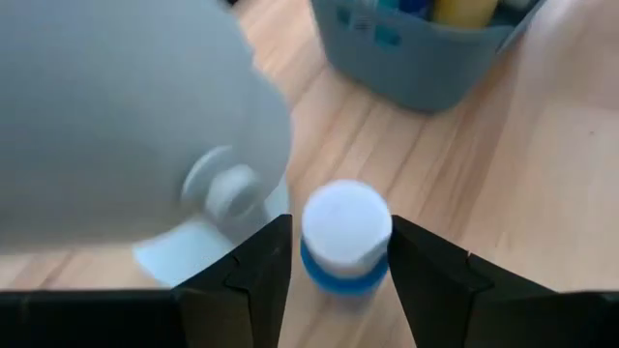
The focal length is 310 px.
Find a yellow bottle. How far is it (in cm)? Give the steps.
Pixel: (462, 14)
Opposite edges: (433, 14), (492, 14)
Span in the image = 492 - 433 = 59 px
True span ≈ 4.6 cm
Distance = focal length × true span / span in the image = 310 × 4.6 / 59 = 24.2 cm
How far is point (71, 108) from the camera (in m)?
0.065
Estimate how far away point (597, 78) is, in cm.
23.4
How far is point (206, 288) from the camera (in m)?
0.060
